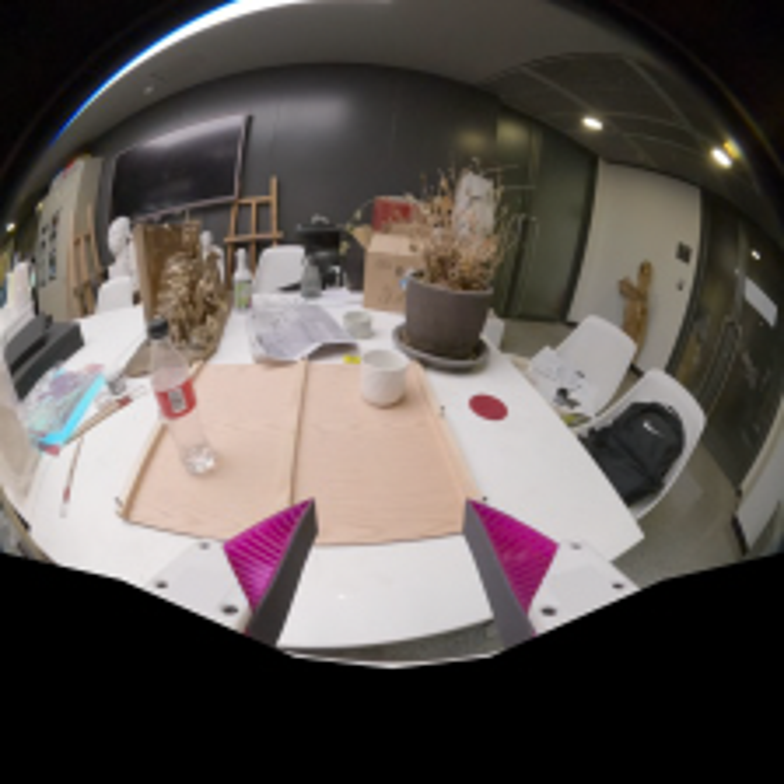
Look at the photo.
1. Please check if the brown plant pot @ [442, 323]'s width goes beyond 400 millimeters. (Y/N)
N.
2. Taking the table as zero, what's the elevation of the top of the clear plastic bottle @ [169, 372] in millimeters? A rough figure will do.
237 millimeters.
